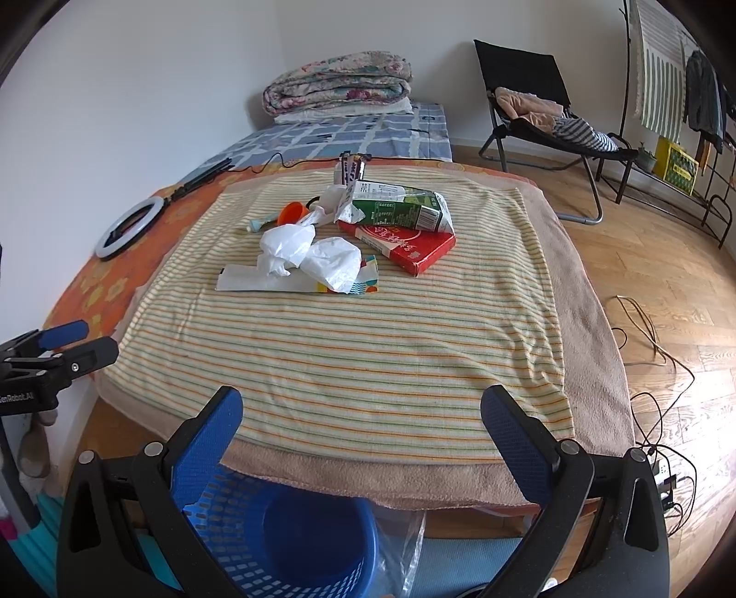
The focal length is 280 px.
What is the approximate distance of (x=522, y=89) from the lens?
959mm

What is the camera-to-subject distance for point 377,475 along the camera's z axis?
18.3cm

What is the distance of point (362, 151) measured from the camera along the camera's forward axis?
70.1cm

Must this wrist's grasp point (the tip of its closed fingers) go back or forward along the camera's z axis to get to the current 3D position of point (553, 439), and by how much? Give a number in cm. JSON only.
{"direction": "back", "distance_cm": 6.4}

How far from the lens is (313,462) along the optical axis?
0.194m

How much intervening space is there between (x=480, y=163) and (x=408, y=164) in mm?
1059

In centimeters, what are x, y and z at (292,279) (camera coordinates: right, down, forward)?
(-7.9, -3.0, 31.5)

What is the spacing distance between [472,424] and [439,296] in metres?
0.136

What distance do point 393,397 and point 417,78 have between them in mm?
1803

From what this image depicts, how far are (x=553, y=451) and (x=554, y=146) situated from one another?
1.064 m

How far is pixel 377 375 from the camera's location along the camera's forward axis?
23.7 cm

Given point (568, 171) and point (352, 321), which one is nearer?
point (352, 321)

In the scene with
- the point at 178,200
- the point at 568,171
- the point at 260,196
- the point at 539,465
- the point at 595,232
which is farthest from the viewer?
the point at 568,171

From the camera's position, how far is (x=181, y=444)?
0.066 metres

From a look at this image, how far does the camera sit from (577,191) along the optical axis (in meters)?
1.093

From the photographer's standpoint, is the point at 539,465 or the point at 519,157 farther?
the point at 519,157

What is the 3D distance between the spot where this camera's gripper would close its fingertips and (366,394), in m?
0.105

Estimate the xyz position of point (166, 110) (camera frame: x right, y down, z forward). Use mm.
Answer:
(-731, -728, 674)

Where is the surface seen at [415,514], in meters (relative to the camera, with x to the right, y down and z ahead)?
(0.089, 0.352, 0.375)

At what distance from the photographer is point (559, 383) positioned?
206 millimetres

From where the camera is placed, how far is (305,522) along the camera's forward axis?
37.7 cm

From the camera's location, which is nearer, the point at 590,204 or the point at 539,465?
the point at 539,465

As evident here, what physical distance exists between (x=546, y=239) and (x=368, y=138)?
676 millimetres

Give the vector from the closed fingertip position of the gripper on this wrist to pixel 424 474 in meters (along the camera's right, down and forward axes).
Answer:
(0.045, 0.090, 0.051)

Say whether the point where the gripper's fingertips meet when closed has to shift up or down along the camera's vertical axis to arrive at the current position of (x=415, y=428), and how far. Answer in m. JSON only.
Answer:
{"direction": "down", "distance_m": 0.059}

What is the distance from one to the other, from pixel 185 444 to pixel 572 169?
2073mm

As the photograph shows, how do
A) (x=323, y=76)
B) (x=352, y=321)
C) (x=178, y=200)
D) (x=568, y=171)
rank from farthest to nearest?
(x=568, y=171)
(x=323, y=76)
(x=178, y=200)
(x=352, y=321)
